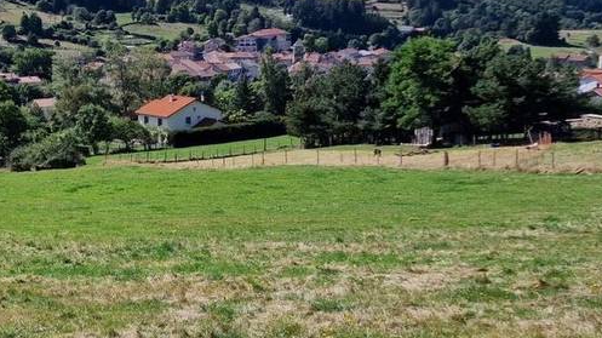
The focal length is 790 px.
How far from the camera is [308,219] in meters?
30.4

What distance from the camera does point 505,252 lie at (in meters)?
20.7

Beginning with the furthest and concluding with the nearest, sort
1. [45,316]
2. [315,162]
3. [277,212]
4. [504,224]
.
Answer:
[315,162]
[277,212]
[504,224]
[45,316]

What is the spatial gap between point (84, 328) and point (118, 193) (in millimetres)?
31661

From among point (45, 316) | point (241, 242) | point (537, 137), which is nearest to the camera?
point (45, 316)

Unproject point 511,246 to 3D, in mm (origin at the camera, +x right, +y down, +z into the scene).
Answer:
(5383, 2083, 21998)

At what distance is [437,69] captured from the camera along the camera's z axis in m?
78.5

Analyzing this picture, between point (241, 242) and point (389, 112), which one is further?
point (389, 112)

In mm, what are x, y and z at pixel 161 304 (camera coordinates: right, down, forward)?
(-2311, 2256, 12889)

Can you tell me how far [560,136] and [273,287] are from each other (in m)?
65.2

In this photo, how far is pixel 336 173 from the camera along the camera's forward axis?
5150cm

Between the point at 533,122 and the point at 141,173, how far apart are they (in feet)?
136

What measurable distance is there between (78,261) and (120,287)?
4249mm

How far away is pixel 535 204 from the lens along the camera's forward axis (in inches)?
1419

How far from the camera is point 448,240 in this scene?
76.4ft

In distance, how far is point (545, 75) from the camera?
78.4 meters

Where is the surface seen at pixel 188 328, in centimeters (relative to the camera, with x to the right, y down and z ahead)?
(-161, 228, 1111)

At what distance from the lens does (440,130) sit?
81.7m

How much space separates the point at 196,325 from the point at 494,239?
14061mm

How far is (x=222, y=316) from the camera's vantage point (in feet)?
39.7

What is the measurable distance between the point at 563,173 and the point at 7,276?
132 feet

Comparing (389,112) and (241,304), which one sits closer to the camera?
(241,304)

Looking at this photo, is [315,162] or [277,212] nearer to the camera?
[277,212]
